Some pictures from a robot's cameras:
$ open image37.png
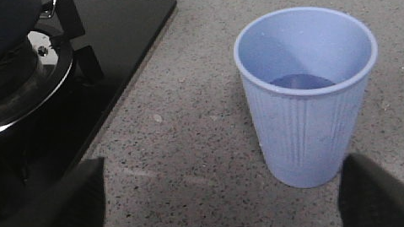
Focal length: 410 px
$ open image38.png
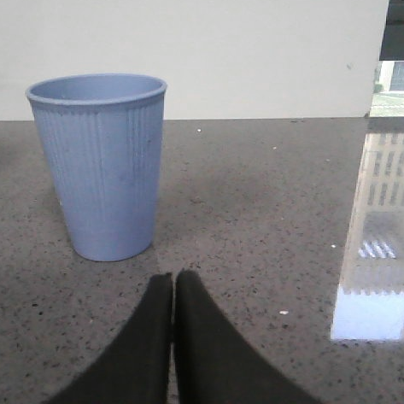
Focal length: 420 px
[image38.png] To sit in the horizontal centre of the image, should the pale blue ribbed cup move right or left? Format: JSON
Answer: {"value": "right"}
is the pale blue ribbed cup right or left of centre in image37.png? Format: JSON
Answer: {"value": "right"}
